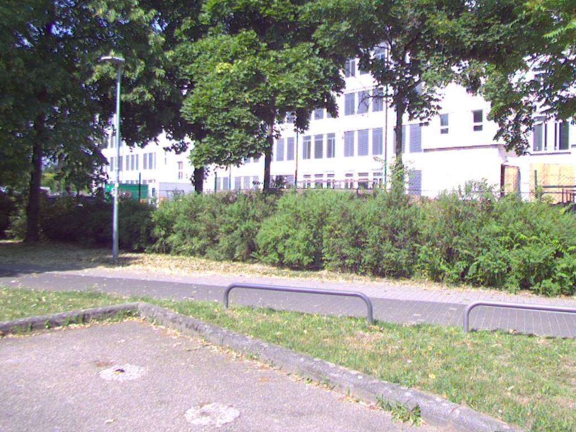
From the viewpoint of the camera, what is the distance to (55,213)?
59.1 ft

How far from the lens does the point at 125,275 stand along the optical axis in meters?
10.9

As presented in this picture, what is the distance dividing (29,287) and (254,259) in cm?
475

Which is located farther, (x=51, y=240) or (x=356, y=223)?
(x=51, y=240)

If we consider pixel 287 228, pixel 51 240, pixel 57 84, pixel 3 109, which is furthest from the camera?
pixel 51 240

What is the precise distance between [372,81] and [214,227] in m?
5.00

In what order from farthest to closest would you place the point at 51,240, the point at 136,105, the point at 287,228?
the point at 51,240 > the point at 136,105 > the point at 287,228

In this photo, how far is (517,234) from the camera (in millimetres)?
9759

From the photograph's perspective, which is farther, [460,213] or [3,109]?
[3,109]

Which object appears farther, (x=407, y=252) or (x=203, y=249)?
(x=203, y=249)

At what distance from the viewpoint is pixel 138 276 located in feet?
35.2

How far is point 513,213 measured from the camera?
1003cm

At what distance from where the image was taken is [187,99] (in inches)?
533

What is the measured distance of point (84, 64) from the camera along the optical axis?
13.8 metres

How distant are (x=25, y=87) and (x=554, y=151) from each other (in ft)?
126

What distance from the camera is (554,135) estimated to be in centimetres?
4120

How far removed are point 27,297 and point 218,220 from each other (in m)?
5.73

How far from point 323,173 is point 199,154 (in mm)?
47806

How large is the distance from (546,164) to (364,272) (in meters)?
35.8

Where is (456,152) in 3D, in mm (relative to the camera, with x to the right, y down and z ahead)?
(13613, -4918, 43797)

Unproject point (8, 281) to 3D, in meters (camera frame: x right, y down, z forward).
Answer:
(-4.86, 1.09, 10.04)

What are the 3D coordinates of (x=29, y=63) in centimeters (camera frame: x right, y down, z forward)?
(-680, -390, 1499)

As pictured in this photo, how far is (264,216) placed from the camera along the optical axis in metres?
13.0
